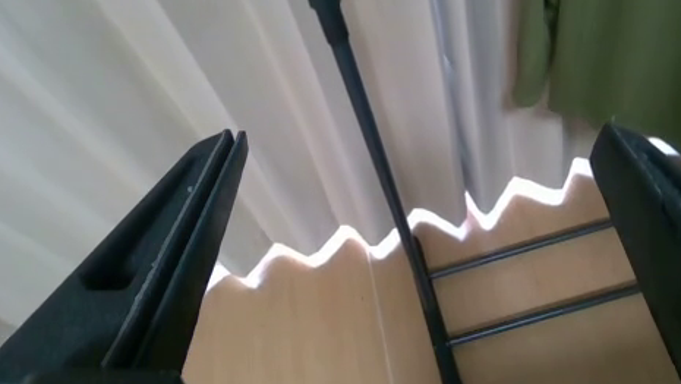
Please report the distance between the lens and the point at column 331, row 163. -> 97.8 centimetres
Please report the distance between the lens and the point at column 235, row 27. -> 70.4 centimetres
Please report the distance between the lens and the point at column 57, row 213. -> 98.6 centimetres
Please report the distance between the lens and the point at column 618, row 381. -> 92.2 centimetres
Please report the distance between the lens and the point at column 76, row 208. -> 98.2 centimetres
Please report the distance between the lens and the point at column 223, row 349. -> 124.1 centimetres
